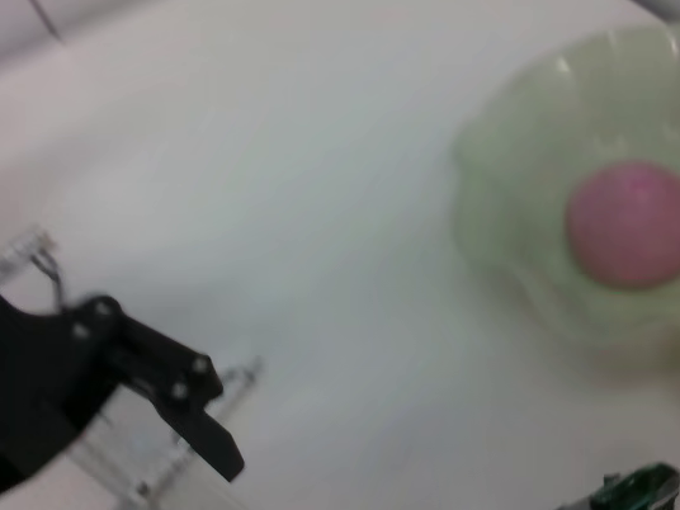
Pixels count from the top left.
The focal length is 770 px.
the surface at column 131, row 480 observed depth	0.381 m
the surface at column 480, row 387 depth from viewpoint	0.380 m
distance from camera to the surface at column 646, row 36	0.434 m
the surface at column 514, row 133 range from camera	0.433 m
